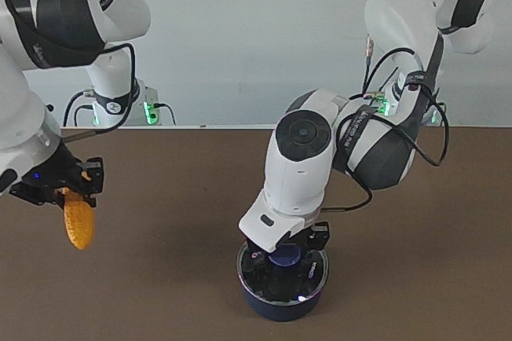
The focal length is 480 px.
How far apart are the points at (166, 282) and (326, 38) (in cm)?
118.7
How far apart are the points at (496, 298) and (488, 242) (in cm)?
13.6
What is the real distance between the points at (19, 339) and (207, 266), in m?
0.376
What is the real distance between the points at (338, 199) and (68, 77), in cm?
128.7
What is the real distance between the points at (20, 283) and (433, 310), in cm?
82.7
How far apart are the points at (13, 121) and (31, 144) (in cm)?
4.1
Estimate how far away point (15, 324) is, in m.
0.920
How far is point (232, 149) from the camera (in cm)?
120.0
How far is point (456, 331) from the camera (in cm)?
92.6
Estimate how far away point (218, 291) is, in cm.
97.0
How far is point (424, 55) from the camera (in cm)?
68.2
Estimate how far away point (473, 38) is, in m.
1.105
